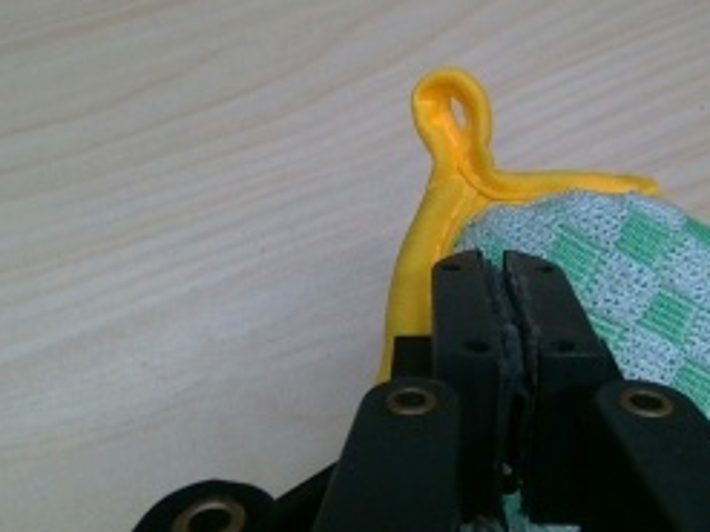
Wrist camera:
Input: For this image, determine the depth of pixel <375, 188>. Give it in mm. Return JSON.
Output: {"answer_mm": 208}
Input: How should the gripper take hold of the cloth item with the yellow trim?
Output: Pinch it by the yellow loop or the trimmed edge and lift it gently, since it is soft.
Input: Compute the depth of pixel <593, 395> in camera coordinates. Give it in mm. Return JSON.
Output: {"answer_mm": 73}
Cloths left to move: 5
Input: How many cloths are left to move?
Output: There are 5 cloths left to move.
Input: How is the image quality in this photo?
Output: The photo is somewhat soft and grainy, with dim but fairly even lighting.
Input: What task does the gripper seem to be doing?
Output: Picking up or moving a checkered cloth
